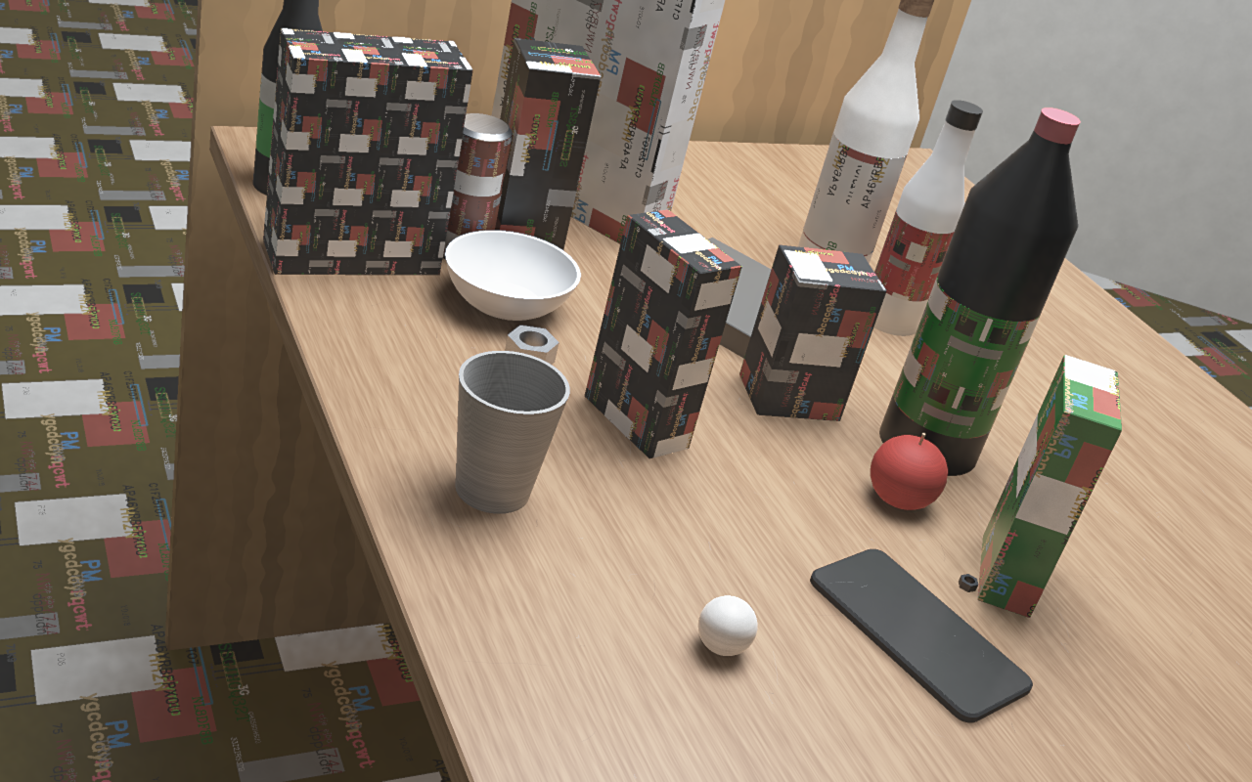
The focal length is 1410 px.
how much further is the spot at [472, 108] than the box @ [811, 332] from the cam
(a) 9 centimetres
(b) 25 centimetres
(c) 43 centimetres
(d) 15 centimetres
c
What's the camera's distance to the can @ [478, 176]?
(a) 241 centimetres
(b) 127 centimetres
b
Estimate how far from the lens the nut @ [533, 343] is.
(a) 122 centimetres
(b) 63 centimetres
a
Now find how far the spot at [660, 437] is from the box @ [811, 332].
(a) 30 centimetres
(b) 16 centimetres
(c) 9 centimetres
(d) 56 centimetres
b
